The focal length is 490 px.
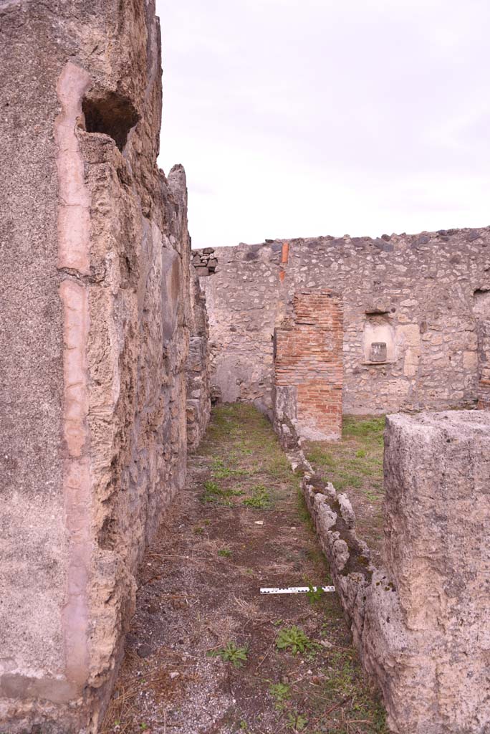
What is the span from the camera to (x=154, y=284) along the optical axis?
11.3ft

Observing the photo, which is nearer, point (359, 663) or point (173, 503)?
point (359, 663)

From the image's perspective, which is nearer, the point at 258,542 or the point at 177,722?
the point at 177,722

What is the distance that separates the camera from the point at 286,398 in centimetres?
778

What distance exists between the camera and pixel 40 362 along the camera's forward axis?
1.78 m

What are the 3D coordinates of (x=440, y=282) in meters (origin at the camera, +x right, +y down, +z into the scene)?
(4.39, -1.91, 11.02)

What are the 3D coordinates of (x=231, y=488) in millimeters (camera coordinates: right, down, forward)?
(-130, 1189, 4805)

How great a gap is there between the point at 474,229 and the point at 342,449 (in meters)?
6.70

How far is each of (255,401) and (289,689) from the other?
30.9 feet

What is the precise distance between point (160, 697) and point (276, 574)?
48.5 inches

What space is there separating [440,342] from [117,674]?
1043cm

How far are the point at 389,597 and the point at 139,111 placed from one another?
7.37 feet

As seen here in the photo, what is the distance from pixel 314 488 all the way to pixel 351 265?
7858 mm

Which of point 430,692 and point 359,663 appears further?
point 359,663

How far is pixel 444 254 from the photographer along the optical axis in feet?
36.0

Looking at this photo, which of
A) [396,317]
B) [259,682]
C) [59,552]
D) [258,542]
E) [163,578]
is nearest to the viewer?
[59,552]

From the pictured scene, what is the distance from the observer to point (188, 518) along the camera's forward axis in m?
4.00

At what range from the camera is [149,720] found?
191cm

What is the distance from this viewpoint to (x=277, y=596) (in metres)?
2.87

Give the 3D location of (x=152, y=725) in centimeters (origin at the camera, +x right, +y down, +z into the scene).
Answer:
(-35, 138, 189)

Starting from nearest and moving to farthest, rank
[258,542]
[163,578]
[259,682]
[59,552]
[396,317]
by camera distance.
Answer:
1. [59,552]
2. [259,682]
3. [163,578]
4. [258,542]
5. [396,317]

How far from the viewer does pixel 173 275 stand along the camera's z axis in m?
4.25

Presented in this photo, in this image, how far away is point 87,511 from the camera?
178 centimetres
